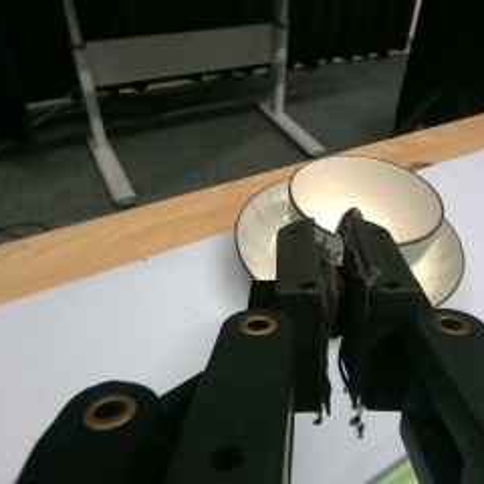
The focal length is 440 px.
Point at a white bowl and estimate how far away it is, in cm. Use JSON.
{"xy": [337, 184], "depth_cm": 36.3}
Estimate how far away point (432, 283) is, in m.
0.33
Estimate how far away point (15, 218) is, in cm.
136.5
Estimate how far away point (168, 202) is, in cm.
45.3
